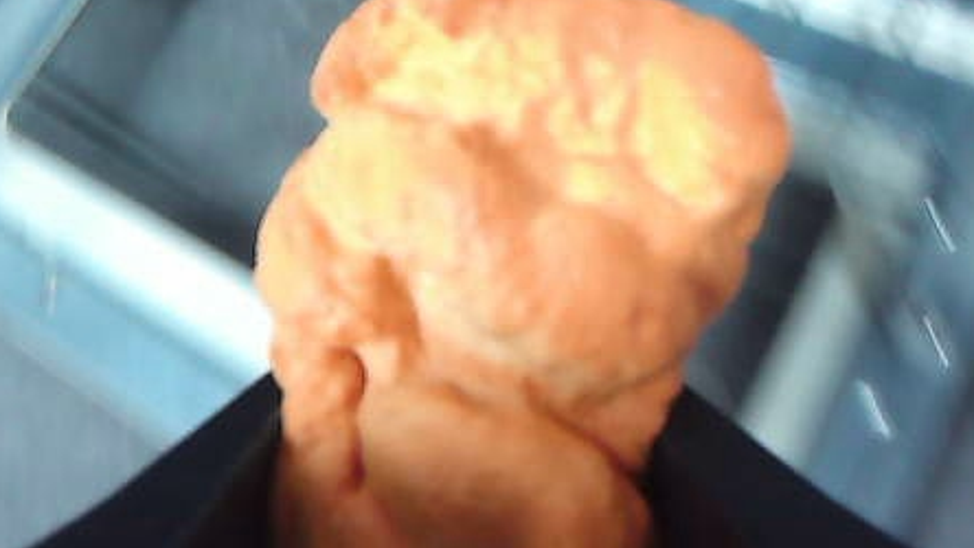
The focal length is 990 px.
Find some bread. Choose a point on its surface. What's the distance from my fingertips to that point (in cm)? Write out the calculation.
Where the fingertips would meet: at (468, 383), depth ≈ 12.3 cm
Bread: at (521, 283), depth ≈ 8.8 cm
Ahead = object depth - fingertip depth = 8.8 - 12.3 = -3.5 cm
Right of the fingertips ≈ 0.4 cm
Down from the fingertips ≈ -1.7 cm
Straight-line distance = √(ahead² + right² + down²) = √((-3.5)² + 0.4² + (-1.7)²) = 3.9 cm
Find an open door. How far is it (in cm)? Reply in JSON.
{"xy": [73, 259], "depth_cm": 31.4}
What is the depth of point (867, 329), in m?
0.253
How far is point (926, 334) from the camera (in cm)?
25.0
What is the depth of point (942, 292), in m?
0.252
